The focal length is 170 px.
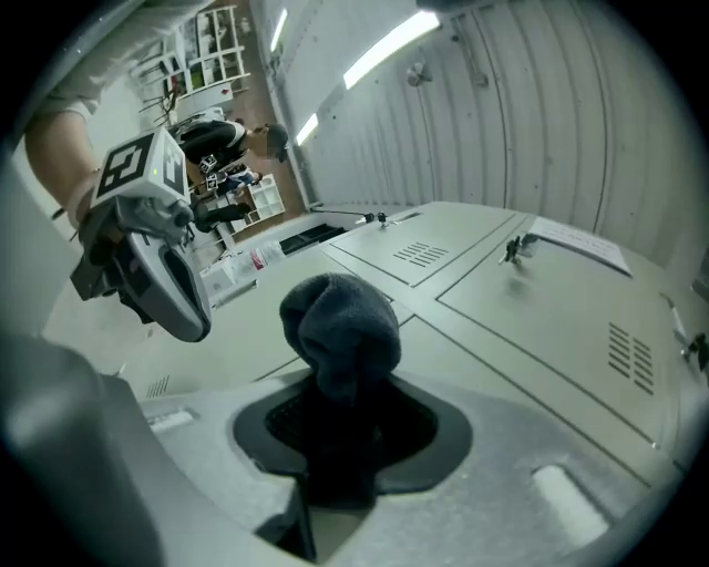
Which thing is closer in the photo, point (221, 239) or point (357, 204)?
point (357, 204)

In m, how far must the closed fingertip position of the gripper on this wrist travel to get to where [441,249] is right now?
0.231

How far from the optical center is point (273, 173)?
3893 millimetres

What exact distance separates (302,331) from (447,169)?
195.1 cm

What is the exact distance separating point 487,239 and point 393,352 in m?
0.287

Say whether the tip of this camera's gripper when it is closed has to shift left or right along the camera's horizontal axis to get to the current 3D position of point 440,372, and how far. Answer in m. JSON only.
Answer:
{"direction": "right", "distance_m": 0.069}

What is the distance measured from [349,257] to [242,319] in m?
0.204

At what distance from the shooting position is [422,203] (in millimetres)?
1842

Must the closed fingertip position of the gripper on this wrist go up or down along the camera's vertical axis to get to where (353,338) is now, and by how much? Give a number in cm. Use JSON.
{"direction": "up", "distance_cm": 2.8}

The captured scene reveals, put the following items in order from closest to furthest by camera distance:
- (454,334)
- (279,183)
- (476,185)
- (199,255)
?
(454,334)
(476,185)
(199,255)
(279,183)

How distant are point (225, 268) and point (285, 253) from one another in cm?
202.0

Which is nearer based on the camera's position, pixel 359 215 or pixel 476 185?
pixel 476 185

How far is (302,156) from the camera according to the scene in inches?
156.89

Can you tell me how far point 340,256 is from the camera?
31.6 centimetres

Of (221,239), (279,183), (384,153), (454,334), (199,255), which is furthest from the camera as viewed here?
(279,183)

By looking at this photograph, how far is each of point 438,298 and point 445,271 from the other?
54mm

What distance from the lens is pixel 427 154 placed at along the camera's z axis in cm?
142.5

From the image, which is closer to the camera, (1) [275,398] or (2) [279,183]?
(1) [275,398]

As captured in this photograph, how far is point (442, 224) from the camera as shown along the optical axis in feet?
1.119

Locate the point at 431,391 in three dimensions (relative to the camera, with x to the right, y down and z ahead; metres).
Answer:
(0.037, 0.052, 0.069)

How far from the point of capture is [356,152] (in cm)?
232.1

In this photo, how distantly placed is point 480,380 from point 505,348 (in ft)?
0.123

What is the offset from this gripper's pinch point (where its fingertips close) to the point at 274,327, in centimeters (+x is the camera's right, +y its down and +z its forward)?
(-9.2, 0.0, 8.4)

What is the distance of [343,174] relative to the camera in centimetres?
296.8

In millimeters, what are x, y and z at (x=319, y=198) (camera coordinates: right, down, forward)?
(-1100, -2618, 4757)

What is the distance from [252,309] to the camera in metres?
0.235

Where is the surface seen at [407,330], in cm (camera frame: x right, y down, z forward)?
(4.7, 4.2, 14.5)
